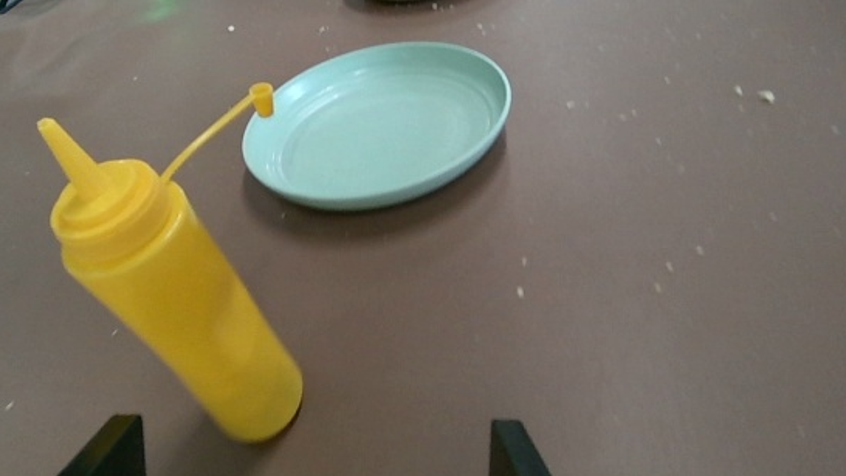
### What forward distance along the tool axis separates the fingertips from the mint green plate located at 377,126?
31.2 centimetres

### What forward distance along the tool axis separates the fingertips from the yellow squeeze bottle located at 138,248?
4.1 centimetres

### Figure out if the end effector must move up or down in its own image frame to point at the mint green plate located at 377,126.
up

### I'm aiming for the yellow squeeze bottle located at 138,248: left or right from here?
left

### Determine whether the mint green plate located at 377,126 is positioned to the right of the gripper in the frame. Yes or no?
yes

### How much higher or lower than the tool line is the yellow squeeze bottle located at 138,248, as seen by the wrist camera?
up 4.4 centimetres

